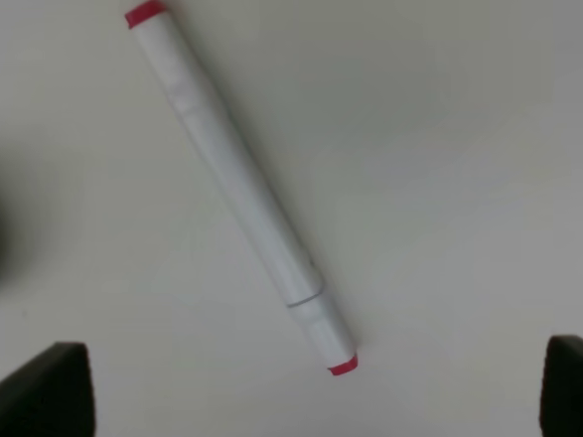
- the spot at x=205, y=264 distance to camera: 250 mm
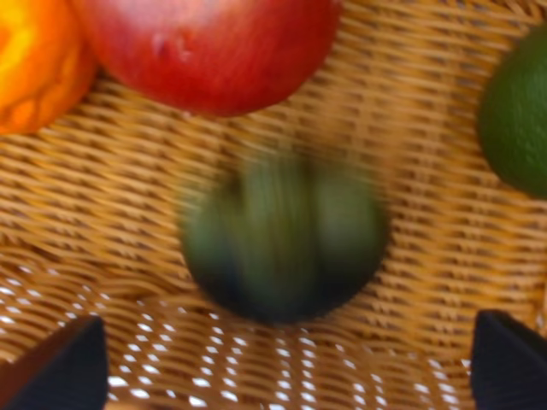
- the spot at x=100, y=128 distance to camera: 213 mm
